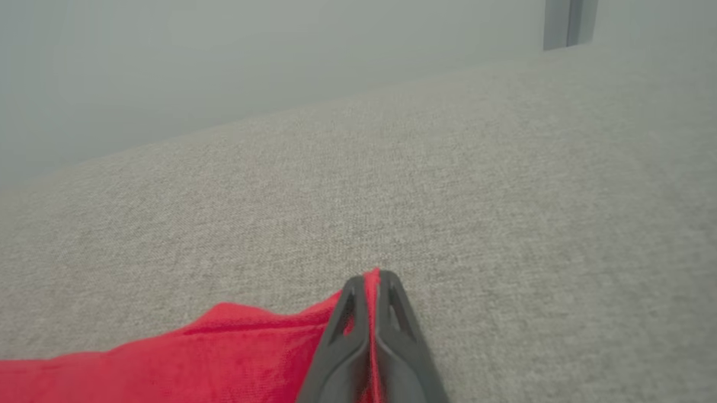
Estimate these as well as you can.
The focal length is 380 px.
Operator: Estimate depth: the point at (x=7, y=254).
Robot: ~186mm
Operator: Using depth, how far is the point at (x=680, y=230) from the point at (x=676, y=393)?
Robot: ~51mm
Operator: How far is it from the point at (x=284, y=59) over to the point at (x=568, y=365)?
Robot: ~529mm
Operator: Which is at a greater distance from the camera, the point at (x=110, y=240) or the point at (x=148, y=109)?
Robot: The point at (x=148, y=109)
Operator: Determine whether the point at (x=284, y=59) or the point at (x=676, y=393) is closer to the camera.
Robot: The point at (x=676, y=393)
Operator: How far does the point at (x=680, y=230) lie from the point of view of this shot?
Robot: ~102mm
